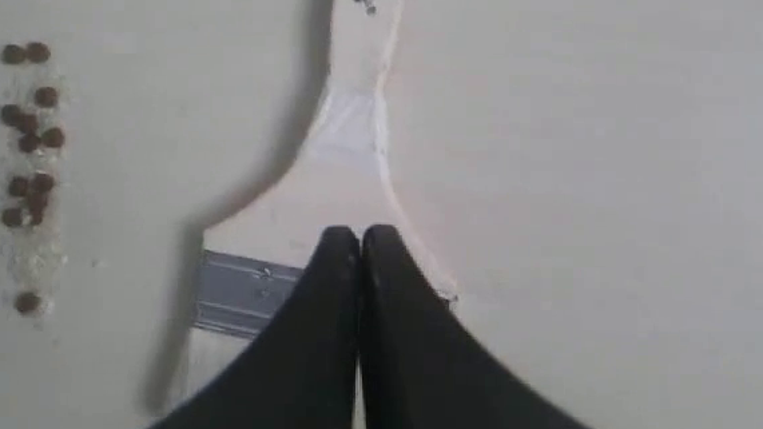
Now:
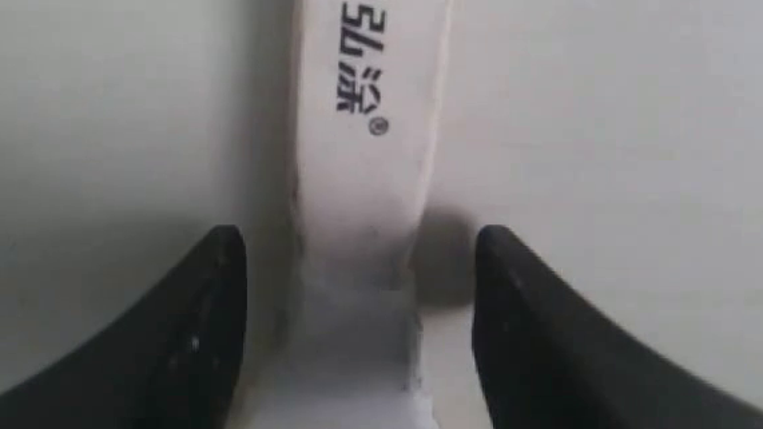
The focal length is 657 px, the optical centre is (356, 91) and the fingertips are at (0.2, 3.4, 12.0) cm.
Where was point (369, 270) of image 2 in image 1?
[360, 85]
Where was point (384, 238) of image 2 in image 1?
[368, 69]
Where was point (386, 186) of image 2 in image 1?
[372, 41]
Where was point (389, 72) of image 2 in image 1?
out of view
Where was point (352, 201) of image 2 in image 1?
[354, 45]
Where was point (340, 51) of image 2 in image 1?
out of view
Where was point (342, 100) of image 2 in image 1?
out of view
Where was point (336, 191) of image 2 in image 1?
[347, 40]
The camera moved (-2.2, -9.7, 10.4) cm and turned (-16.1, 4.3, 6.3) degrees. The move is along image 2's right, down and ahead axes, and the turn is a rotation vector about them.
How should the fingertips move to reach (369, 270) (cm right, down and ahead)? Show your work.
Match in image 1: (360, 85)
Lens distortion: small
Corrected for the turn = (360, 85) rotated by (16.1, -4.3, -6.3) degrees = (298, -103)
Parallax in y = -103 - 270 = -373 px
Pixels from centre = -103 - 91 = -194 px
Depth = (focal length * move down - pixels from centre * move ahead) / parallax = (657 * (-9.7) - (-194) * 10.4) / (-373) = (-6372.9 - (-2017.6)) / (-373) = -4355.3 / (-373) = 11.7 cm
Right of the camera = (x - centre x) * depth / focal length = (369 - 356) * 11.7 / 657 = 0.2 cm
Down from the camera = (y - centre y) * depth / focal length = (270 - 91) * 11.7 / 657 = 3.2 cm
Offset = (right, down, depth) - fingertips = (0.2, 3.2, 11.7) - (0.2, 3.4, 12.0) = (0.0, -0.2, -0.3) cm
If I closed now, would that point be between the fingertips? yes
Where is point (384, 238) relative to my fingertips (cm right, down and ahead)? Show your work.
Match in image 1: (368, 69)
Lens distortion: small
Corrected for the turn = (368, 69) rotated by (16.1, -4.3, -6.3) degrees = (305, -121)
Parallax in y = -121 - 238 = -359 px
Pixels from centre = -121 - 91 = -212 px
Depth = (focal length * move down - pixels from centre * move ahead) / parallax = (657 * (-9.7) - (-212) * 10.4) / (-359) = (-6372.9 - (-2204.8)) / (-359) = -4168.1 / (-359) = 11.6 cm
Right of the camera = (x - centre x) * depth / focal length = (384 - 356) * 11.6 / 657 = 0.5 cm
Down from the camera = (y - centre y) * depth / focal length = (238 - 91) * 11.6 / 657 = 2.6 cm
Offset = (right, down, depth) - fingertips = (0.5, 2.6, 11.6) - (0.2, 3.4, 12.0) = (0.3, -0.8, -0.4) cm
If I closed now, would that point be between the fingertips? yes
